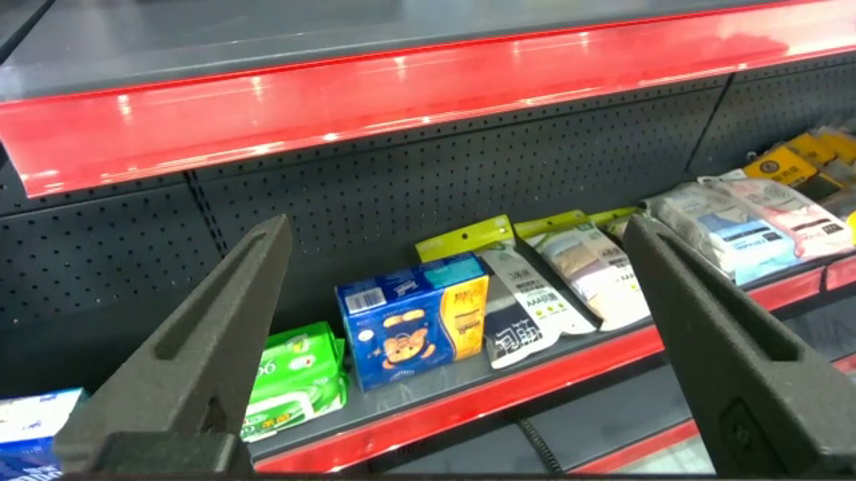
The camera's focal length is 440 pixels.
Check whether the width of the blue box near <411, 309> is under 300 mm. Return JSON.
Answer: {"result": true}
Please determine how far apart the blue box near <411, 309> and the green pack near <301, 380> are. Give it in mm. Return JSON.
Answer: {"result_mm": 133}
